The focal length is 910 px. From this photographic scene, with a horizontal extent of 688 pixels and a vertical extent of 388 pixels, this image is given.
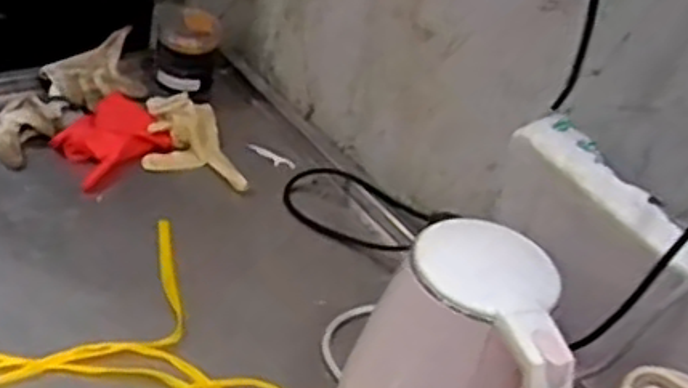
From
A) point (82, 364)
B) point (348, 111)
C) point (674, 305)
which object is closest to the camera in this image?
point (674, 305)

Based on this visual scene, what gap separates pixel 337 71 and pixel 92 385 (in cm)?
48.6

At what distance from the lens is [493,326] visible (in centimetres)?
64.0

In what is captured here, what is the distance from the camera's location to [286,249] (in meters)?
0.966

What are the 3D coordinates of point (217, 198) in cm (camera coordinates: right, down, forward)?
(-14.5, 0.4, 102.4)

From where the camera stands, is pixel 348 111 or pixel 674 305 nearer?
pixel 674 305

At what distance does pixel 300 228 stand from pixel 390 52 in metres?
0.211

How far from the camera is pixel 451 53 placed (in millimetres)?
980

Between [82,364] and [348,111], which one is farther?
[348,111]

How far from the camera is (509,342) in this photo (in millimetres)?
627

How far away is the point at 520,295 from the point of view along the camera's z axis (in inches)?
25.92

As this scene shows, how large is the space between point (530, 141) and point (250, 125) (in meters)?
0.463

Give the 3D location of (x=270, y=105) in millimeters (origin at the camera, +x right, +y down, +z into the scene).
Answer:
(-97, -114, 1172)

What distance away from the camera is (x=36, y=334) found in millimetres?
812

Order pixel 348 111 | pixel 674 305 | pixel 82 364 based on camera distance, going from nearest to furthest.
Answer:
pixel 674 305, pixel 82 364, pixel 348 111

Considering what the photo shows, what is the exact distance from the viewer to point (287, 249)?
96.6cm

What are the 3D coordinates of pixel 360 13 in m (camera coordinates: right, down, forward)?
(0.014, -0.195, 1.008)

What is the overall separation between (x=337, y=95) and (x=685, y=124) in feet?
1.411

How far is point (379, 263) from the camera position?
3.239 feet

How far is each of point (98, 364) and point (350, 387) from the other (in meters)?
0.234

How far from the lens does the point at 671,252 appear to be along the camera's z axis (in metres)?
0.692

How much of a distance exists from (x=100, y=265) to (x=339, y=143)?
0.363m
